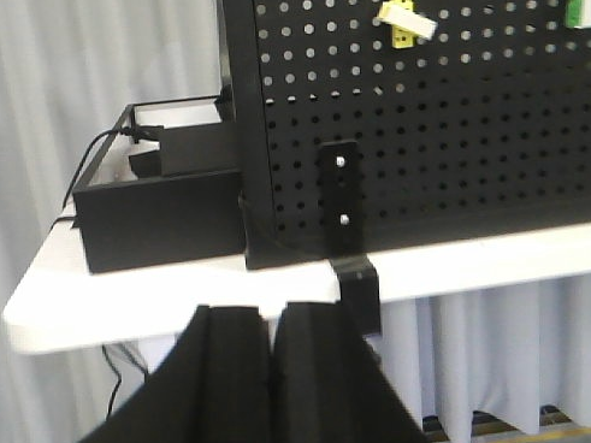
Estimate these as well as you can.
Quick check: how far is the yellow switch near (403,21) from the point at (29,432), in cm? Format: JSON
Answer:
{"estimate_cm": 122.1}
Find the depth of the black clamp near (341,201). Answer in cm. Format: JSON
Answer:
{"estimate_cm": 44.9}
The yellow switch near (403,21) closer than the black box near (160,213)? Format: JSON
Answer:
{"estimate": true}
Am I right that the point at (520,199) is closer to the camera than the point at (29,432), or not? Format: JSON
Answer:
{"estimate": true}
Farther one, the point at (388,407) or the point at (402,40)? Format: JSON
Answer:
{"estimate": "point at (402,40)"}
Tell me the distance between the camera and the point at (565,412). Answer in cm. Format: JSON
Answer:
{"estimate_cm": 150.3}
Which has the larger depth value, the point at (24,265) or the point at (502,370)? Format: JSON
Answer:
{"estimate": "point at (502,370)"}
